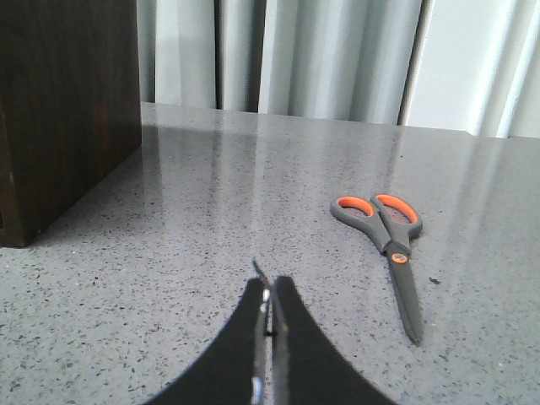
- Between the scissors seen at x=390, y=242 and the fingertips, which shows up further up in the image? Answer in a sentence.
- In the image, the scissors seen at x=390, y=242 appears further up.
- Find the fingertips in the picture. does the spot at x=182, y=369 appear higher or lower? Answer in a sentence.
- In the picture, the spot at x=182, y=369 appears lower than the fingertips.
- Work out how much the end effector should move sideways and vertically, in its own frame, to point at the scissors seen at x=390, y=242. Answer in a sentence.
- It's 94 mm to the right and 79 mm down.
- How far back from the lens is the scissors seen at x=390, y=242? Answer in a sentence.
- It's 325 mm away.
